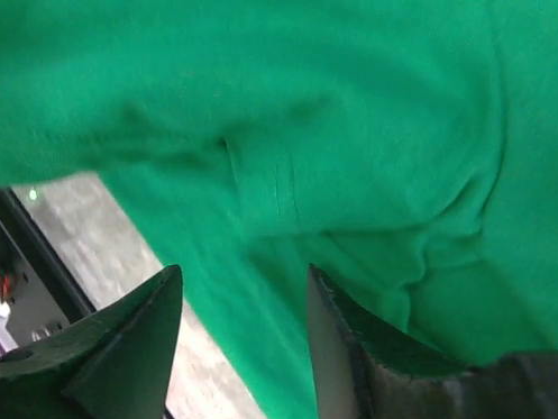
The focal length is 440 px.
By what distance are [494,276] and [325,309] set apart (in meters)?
0.054

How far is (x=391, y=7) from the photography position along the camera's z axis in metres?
0.117

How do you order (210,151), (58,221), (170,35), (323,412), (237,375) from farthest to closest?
(58,221)
(237,375)
(210,151)
(170,35)
(323,412)

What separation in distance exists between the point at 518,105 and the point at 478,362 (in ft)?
0.252

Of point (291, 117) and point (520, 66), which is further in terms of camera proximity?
point (291, 117)

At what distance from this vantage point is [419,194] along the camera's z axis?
0.119 m

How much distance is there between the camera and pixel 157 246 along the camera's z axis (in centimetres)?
20.5

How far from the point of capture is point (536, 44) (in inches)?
4.12

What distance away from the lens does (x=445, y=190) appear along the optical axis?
119mm

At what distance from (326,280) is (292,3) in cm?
7.9

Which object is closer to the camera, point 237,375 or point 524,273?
point 524,273

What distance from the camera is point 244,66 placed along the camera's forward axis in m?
0.123

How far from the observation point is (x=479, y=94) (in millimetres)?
114

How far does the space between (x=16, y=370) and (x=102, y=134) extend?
7.7 cm

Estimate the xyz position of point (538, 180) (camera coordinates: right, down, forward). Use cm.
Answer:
(6.5, -0.7, 11.3)

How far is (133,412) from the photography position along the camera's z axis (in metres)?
0.091

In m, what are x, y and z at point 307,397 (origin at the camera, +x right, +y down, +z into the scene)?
(0.012, 0.079, 0.183)

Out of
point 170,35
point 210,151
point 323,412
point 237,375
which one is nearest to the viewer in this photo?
point 323,412

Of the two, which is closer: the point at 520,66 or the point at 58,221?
the point at 520,66

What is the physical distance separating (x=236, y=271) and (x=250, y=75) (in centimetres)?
8.4

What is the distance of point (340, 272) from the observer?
0.148 m

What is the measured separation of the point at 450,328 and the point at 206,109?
0.327 feet

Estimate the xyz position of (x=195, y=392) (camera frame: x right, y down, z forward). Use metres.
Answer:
(-0.045, 0.098, 0.232)
